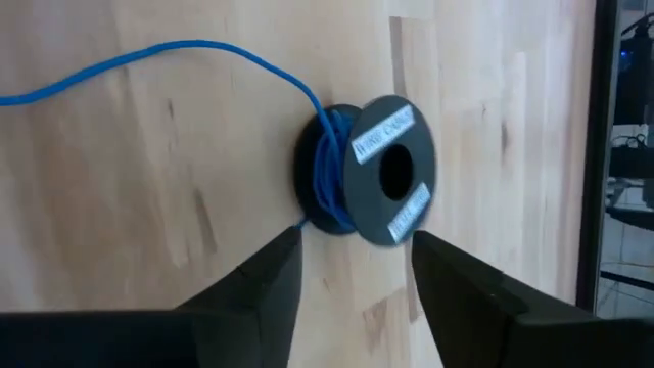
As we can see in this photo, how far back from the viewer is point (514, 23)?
0.268m

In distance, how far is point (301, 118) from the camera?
15.5cm

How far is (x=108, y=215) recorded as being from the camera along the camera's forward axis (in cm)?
11.2

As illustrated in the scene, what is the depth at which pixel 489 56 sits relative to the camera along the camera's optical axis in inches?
9.89

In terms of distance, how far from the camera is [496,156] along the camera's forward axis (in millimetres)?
276

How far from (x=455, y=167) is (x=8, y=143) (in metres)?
0.234

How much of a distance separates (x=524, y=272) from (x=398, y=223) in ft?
0.898

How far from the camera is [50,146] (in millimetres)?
101

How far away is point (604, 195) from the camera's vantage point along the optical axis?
0.433m

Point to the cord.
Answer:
(326, 175)

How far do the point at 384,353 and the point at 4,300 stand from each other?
19.2cm

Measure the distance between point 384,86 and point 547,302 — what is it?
0.479 feet

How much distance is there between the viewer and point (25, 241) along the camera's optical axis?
0.100 m

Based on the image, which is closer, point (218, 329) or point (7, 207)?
point (218, 329)

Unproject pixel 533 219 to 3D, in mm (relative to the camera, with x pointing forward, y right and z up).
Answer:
(342, 214, -35)

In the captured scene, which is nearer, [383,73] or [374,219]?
[374,219]

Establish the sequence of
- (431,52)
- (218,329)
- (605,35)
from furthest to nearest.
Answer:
(605,35) → (431,52) → (218,329)

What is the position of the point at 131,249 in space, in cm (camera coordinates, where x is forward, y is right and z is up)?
(11.8, -7.1, -2.3)
